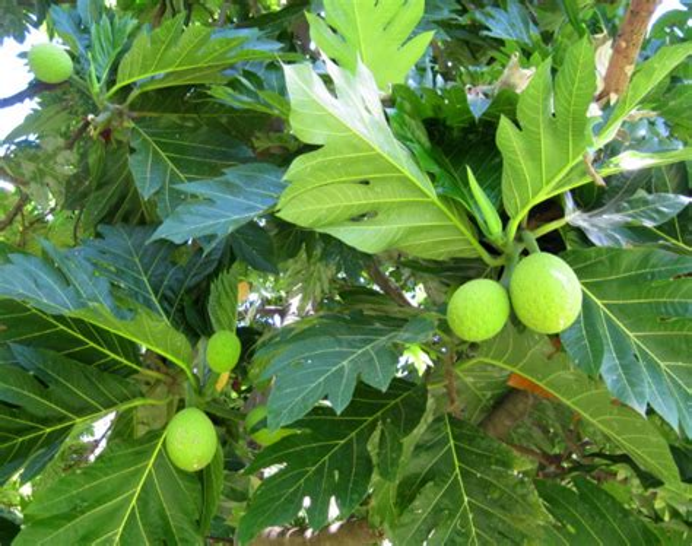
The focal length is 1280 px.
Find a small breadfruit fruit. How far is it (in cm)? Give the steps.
Pixel: (545, 294)
Opposite edges: (532, 254), (558, 332)
Size in pixels = √((558 − 532)² + (332 − 254)²) = 82 px
True size ≈ 9.8 cm
Distance = focal length × true size ÷ size in pixels = 1280 × 9.8 ÷ 82 = 153.0 cm
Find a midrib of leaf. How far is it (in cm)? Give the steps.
Pixel: (559, 397)
Opposite edges: (478, 356), (664, 472)
Size in pixels = √((664 − 478)² + (472 − 356)²) = 219 px
True size ≈ 32.2 cm
Distance = focal length × true size ÷ size in pixels = 1280 × 32.2 ÷ 219 = 188.2 cm
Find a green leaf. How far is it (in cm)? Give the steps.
Pixel: (580, 396)
Opposite edges: (495, 337), (676, 469)
Size in pixels = √((676 − 495)² + (469 − 337)²) = 224 px
True size ≈ 32.1 cm
Distance = focal length × true size ÷ size in pixels = 1280 × 32.1 ÷ 224 = 183.4 cm
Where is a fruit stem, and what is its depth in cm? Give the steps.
Pixel: (511, 263)
Opposite edges: (504, 286), (519, 243)
Size in pixels = √((519 − 504)² + (286 − 243)²) = 46 px
True size ≈ 6.0 cm
Distance = focal length × true size ÷ size in pixels = 1280 × 6.0 ÷ 46 = 167.0 cm
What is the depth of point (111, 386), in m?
1.93
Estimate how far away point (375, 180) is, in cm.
161.7
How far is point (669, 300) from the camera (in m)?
1.64
